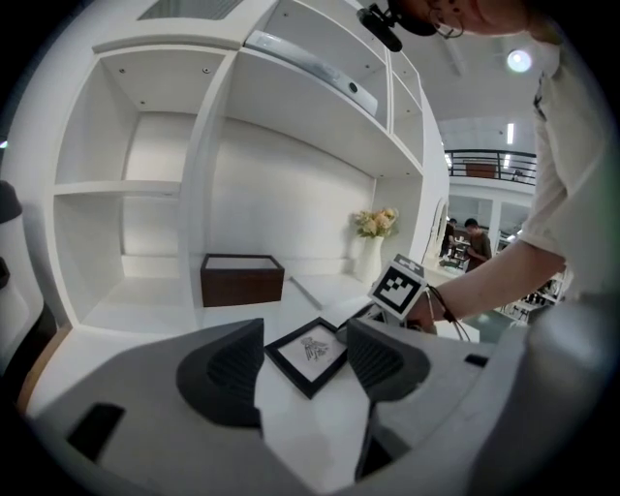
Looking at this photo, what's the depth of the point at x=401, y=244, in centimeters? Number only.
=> 56.6
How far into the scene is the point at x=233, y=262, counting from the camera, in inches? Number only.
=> 15.2
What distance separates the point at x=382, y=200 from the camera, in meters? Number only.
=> 0.645
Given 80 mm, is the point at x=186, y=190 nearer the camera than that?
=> no
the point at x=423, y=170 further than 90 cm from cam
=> no
